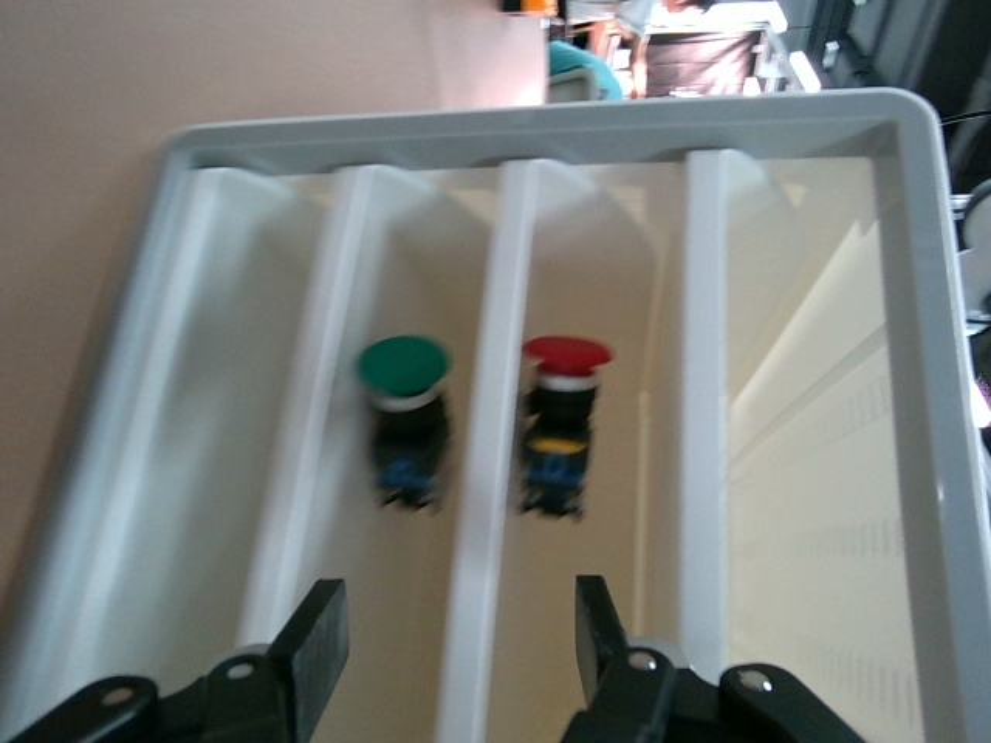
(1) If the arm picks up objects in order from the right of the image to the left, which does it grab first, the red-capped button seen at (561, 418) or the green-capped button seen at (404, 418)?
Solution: The red-capped button
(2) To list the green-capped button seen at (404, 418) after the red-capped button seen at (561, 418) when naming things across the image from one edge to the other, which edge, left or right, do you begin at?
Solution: Right
